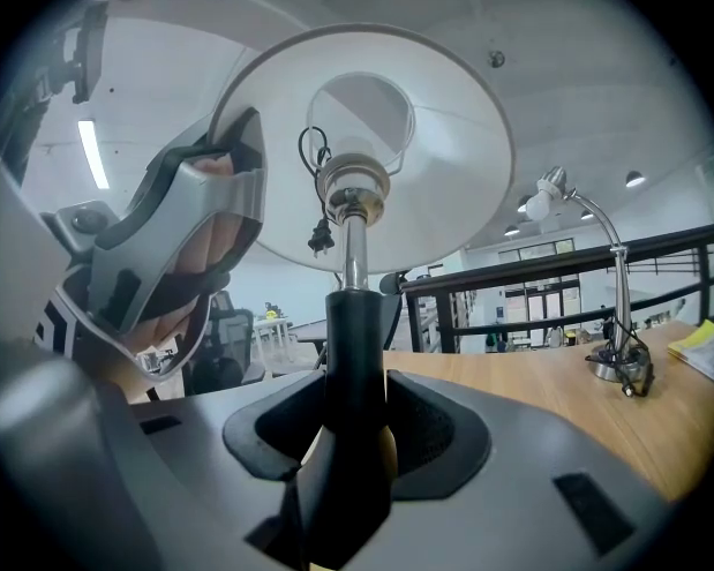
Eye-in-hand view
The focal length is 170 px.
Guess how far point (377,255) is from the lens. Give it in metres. 0.17 meters
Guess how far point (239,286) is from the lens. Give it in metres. 4.89 meters
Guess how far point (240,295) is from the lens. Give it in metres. 4.86 meters
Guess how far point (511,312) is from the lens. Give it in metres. 5.81 meters
